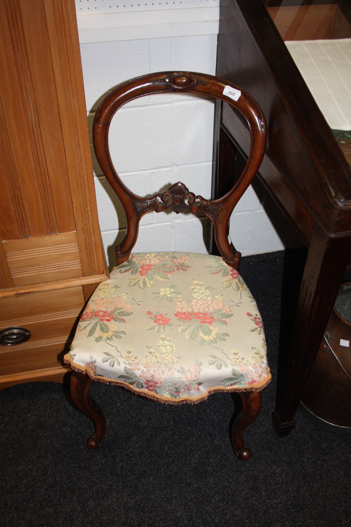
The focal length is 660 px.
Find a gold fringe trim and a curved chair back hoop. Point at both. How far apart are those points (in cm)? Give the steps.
Gold fringe trim: pixel (157, 396), depth ≈ 154.1 cm
Curved chair back hoop: pixel (179, 188), depth ≈ 158.4 cm
Gap in the image plane ≈ 49.2 cm
Depth gap = 158.4 - 154.1 = 4.3 cm
Straight-line distance = √(gap in the image plane² + depth gap²) = √(49.2² + 4.3²) = 49.4 cm
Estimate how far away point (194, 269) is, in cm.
170.2
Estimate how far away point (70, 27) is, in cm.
133.4
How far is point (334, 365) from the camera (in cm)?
169.1
